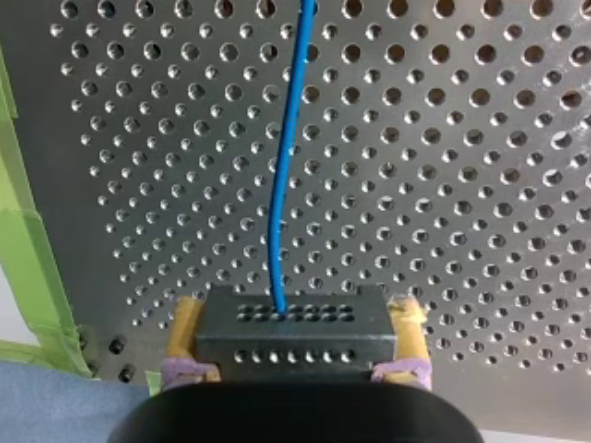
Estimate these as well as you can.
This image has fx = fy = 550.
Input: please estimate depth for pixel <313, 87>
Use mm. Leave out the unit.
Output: 280
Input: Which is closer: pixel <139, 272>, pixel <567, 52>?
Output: pixel <567, 52>
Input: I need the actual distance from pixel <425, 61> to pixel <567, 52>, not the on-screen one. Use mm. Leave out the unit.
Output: 61
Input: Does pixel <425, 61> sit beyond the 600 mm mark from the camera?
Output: no
